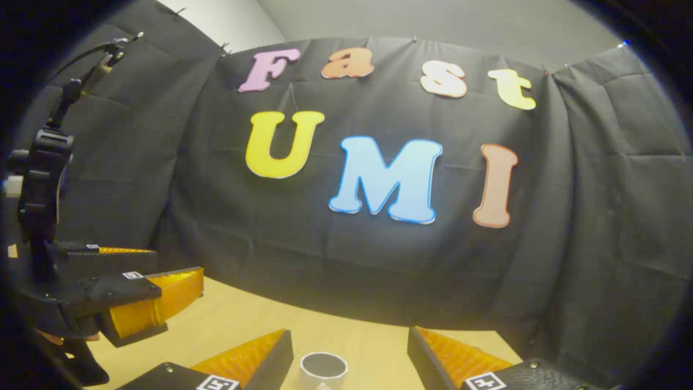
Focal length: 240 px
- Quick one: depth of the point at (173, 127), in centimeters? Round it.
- 92 centimeters
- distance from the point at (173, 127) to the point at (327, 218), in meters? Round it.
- 0.98 meters
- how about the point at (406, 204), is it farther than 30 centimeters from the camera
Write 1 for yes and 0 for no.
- 1
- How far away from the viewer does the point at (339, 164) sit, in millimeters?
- 775 millimeters
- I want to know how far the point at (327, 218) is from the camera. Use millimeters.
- 757 millimeters
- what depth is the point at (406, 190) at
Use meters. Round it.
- 0.70 meters
